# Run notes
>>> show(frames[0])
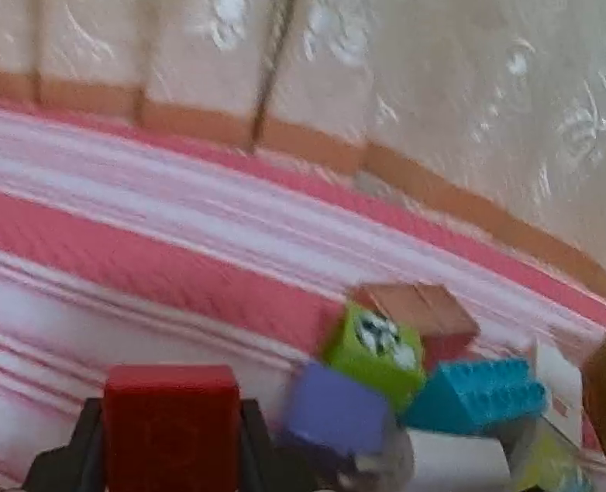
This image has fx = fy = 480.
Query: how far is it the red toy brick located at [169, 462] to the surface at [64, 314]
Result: 10.9 centimeters
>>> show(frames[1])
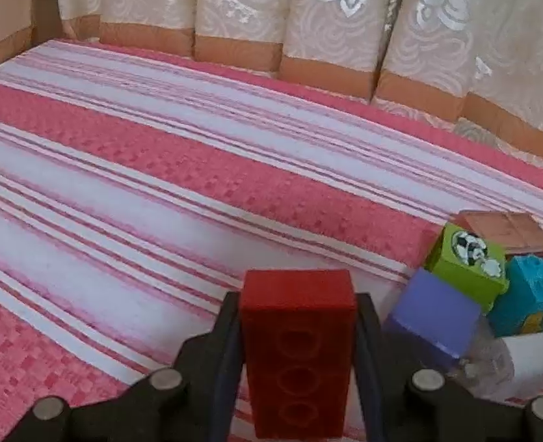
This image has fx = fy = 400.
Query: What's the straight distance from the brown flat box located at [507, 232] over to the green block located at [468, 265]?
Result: 7.6 centimeters
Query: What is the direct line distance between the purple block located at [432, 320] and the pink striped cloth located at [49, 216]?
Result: 20.3 centimeters
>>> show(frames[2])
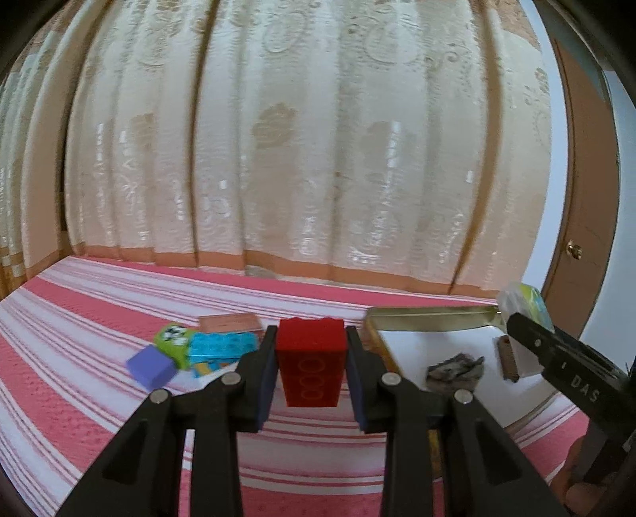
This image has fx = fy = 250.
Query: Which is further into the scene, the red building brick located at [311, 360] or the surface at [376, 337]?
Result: the surface at [376, 337]
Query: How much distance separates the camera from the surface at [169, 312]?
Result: 28.9 centimeters
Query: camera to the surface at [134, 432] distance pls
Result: 4.5 centimeters
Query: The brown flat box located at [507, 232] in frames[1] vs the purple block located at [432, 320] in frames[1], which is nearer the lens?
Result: the purple block
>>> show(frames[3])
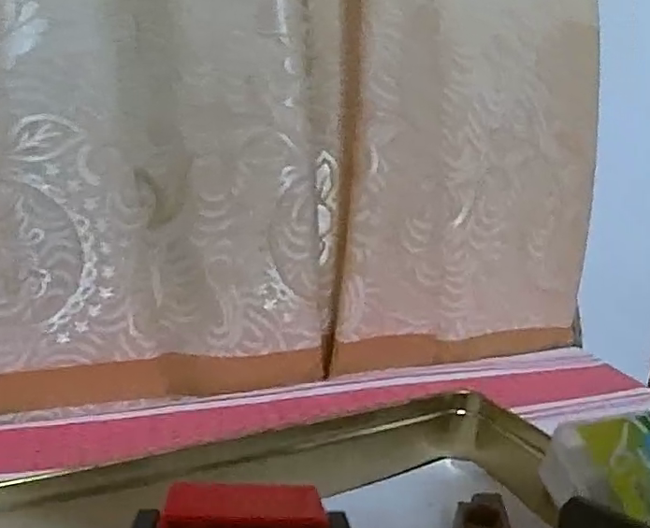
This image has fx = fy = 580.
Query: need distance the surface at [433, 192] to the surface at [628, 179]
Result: 33.2 centimeters
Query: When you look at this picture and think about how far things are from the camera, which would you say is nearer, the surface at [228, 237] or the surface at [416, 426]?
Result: the surface at [416, 426]
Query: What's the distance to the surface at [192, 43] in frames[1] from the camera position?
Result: 38.8 centimeters
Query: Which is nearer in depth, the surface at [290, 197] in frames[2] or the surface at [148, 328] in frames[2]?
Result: the surface at [148, 328] in frames[2]
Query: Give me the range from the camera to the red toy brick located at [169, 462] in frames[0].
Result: 10.0 centimeters
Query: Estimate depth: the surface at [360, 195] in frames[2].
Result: 38.8 centimeters
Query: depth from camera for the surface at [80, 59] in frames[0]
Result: 33.8 centimeters
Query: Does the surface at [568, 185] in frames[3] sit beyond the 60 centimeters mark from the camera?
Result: no
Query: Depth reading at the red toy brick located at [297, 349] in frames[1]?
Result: 10.9 centimeters
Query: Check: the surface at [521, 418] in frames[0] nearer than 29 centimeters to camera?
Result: yes
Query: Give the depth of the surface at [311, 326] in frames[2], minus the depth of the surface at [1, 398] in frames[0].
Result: -2.7 centimeters
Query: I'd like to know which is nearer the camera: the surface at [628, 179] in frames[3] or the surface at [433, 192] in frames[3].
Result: the surface at [433, 192] in frames[3]
